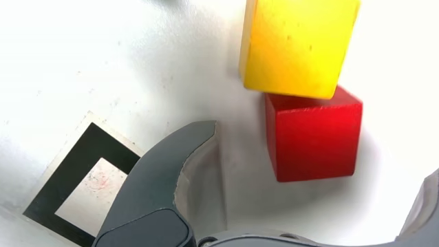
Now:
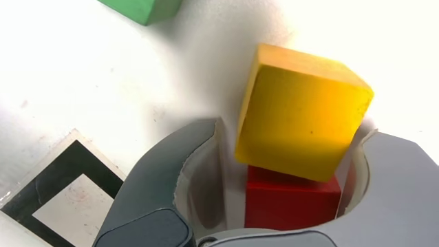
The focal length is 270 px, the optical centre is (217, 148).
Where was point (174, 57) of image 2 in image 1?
[175, 20]
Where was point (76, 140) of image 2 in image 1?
[92, 123]
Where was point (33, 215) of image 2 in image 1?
[56, 213]
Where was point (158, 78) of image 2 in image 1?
[163, 43]
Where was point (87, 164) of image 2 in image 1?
[105, 146]
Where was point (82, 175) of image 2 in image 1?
[101, 159]
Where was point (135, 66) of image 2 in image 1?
[140, 36]
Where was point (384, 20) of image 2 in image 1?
out of view
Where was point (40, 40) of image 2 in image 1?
[49, 26]
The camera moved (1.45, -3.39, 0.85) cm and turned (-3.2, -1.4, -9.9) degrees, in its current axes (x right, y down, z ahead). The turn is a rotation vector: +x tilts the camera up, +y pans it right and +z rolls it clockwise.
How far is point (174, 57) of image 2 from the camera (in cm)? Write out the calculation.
Match in image 1: (175, 20)
Lens distortion: small
Without the rotation = (175, 20) rotated by (3.2, 1.4, 9.9) degrees = (205, -4)
Parallax in y = -4 − 57 = -61 px
Pixels from centre = -4 − 148 = -152 px
Depth = (focal length × move down − pixels from centre × move ahead) ÷ parallax = (270 × (-3.39) − (-152) × 0.85) ÷ (-61) = (-915.3 − (-129.2)) ÷ (-61) = -786.1 ÷ (-61) = 12.9 cm
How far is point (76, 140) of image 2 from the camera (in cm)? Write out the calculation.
Match in image 1: (92, 123)
Lens distortion: small
Without the rotation = (92, 123) rotated by (3.2, 1.4, 9.9) degrees = (106, 88)
Parallax in y = 88 − 140 = -52 px
Pixels from centre = 88 − 148 = -60 px
Depth = (focal length × move down − pixels from centre × move ahead) ÷ parallax = (270 × (-3.39) − (-60) × 0.85) ÷ (-52) = (-915.3 − (-51)) ÷ (-52) = -864.3 ÷ (-52) = 16.6 cm
